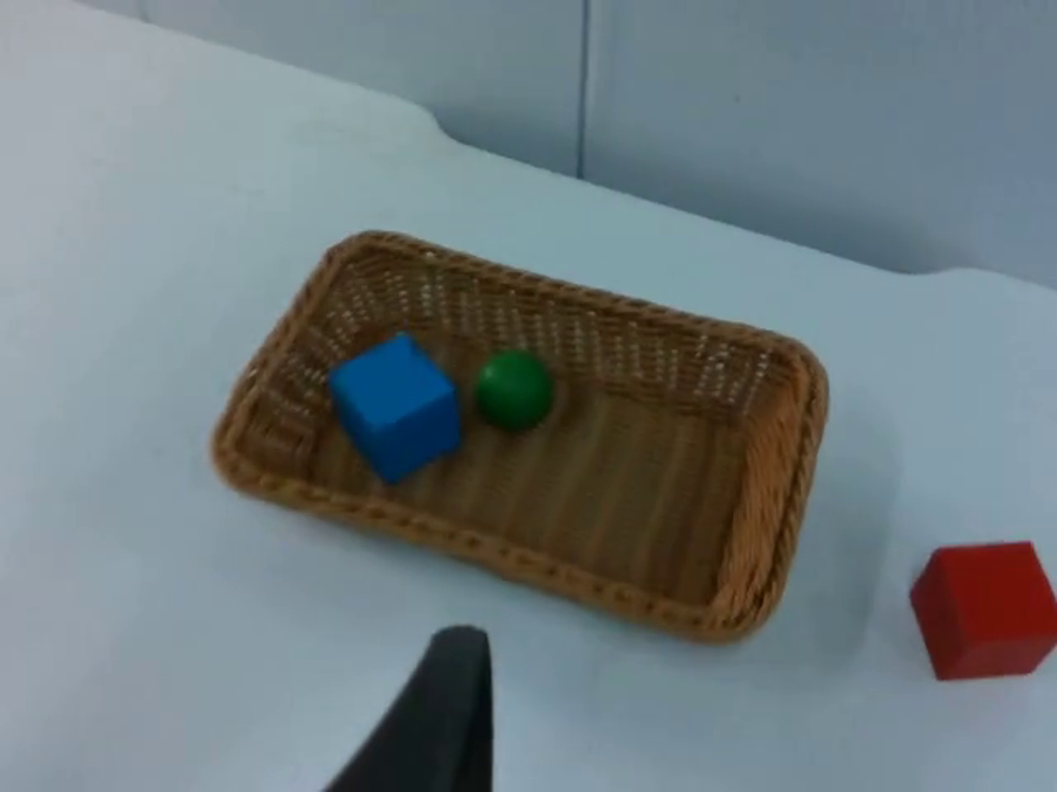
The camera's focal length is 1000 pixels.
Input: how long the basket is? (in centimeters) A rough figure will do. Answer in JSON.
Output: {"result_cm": 29}
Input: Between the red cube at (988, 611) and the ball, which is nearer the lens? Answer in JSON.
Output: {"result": "red cube"}
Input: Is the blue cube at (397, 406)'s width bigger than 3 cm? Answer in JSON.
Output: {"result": true}
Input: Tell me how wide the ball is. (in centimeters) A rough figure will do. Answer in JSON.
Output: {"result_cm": 4}
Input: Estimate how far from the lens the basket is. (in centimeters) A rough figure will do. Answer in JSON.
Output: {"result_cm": 46}
